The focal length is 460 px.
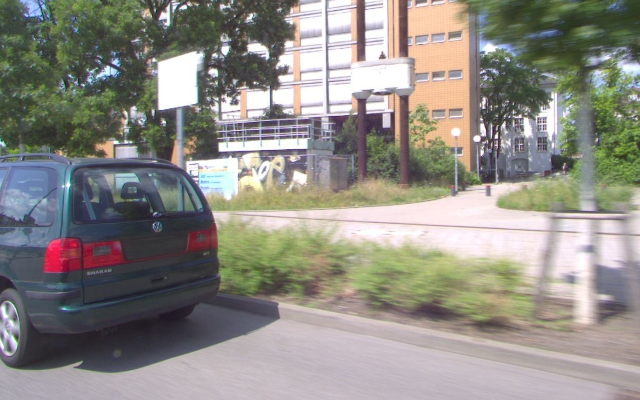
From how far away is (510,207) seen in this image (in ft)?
48.0

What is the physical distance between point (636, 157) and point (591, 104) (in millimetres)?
31820

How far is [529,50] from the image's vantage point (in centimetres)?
418

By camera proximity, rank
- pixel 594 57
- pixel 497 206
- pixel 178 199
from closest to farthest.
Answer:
1. pixel 594 57
2. pixel 178 199
3. pixel 497 206

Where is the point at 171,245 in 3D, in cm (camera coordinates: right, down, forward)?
(-123, 37, 394)

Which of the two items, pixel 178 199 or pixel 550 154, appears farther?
pixel 550 154

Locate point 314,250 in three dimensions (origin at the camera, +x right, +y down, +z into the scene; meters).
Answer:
(-0.07, 0.65, 6.29)

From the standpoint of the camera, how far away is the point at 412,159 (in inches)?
1092

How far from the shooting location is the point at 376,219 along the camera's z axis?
516 inches

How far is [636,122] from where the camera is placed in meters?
30.7

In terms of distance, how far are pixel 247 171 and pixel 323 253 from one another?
15130 mm

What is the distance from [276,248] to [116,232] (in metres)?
2.48

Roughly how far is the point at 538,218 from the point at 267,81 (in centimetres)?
2058

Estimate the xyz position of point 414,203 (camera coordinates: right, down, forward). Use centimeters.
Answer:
(390, 12, 1853)

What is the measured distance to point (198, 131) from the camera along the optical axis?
79.4ft

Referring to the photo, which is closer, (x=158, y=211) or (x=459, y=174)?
(x=158, y=211)

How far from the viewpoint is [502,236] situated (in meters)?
9.58

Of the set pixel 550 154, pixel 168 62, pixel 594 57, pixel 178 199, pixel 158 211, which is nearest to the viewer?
pixel 594 57

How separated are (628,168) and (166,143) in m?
29.7

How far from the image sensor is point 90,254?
3.44 metres

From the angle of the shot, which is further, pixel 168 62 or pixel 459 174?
pixel 459 174

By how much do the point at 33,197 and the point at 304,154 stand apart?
15.9m

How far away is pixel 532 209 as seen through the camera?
45.5 feet
